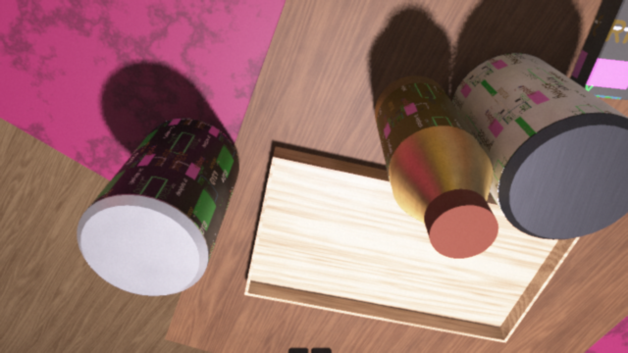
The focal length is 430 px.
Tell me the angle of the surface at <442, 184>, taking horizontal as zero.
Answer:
Around 65 deg.
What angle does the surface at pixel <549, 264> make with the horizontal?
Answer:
Around 88 deg.
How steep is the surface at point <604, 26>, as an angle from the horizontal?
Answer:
Around 90 deg.
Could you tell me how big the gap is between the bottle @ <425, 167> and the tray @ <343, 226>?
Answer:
Around 0.025 m.
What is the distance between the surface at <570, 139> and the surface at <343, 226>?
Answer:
Around 0.198 m.
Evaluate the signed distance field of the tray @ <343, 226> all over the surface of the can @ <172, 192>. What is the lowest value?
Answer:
Around 0.024 m.
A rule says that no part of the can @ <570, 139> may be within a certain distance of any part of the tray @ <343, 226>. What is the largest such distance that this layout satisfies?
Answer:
Around 0.035 m.
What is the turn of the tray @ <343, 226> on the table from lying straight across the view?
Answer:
Around 13 deg.
